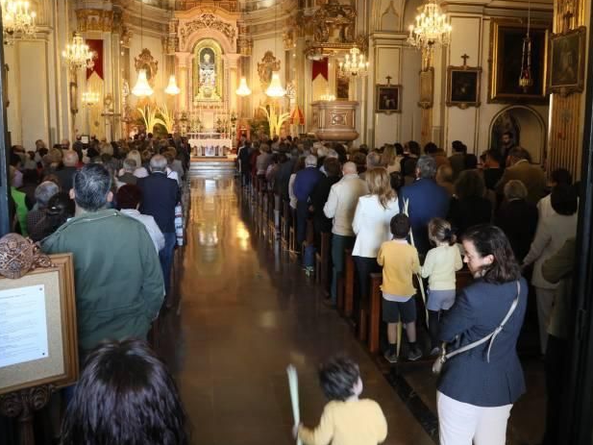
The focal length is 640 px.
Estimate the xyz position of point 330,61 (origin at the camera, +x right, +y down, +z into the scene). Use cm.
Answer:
(114, -545, 2181)

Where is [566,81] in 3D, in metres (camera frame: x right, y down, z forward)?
(3.71, -1.94, 8.81)

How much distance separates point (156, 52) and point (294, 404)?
2780 centimetres

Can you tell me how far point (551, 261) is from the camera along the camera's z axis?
3.89 metres

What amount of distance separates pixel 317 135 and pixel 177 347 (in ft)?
36.2

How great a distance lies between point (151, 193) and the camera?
22.4 feet

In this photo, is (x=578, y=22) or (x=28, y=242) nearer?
(x=28, y=242)

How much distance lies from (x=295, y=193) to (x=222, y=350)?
143 inches

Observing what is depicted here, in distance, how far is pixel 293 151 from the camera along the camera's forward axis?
38.3ft

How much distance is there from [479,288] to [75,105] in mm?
17159

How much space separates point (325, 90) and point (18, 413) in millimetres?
21466

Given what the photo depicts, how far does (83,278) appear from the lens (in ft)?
10.7

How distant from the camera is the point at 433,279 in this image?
5.02 meters

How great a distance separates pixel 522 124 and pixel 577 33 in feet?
22.4

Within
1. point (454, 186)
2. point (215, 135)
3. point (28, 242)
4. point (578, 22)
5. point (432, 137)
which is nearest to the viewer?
point (28, 242)

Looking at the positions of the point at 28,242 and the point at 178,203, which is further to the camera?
the point at 178,203

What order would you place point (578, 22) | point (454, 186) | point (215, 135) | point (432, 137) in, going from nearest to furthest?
point (454, 186) → point (578, 22) → point (432, 137) → point (215, 135)

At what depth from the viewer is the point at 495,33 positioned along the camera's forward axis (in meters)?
13.7

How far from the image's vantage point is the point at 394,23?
1815cm

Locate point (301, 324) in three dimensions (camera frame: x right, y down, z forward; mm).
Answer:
(49, 1044, 6622)

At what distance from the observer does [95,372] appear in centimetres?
178

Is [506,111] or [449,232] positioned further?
[506,111]

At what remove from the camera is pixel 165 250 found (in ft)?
22.6
